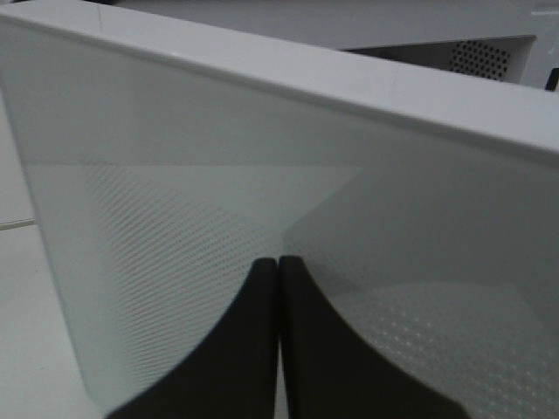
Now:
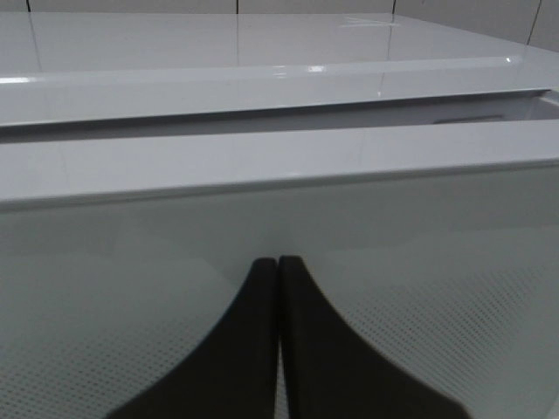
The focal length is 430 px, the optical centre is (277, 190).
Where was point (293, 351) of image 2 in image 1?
on the gripper
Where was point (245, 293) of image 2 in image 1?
on the gripper
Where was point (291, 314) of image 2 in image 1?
on the gripper
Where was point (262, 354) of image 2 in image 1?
on the gripper
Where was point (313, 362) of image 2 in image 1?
on the gripper
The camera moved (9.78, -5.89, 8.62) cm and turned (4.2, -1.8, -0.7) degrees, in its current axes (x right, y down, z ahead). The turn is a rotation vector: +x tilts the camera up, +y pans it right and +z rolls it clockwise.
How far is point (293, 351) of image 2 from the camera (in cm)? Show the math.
Match in image 1: it moves with the camera, so can't triangulate
Depth by eye ≈ 7.6 cm
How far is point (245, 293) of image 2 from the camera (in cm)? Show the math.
Match in image 1: it moves with the camera, so can't triangulate
Depth by eye ≈ 9.6 cm
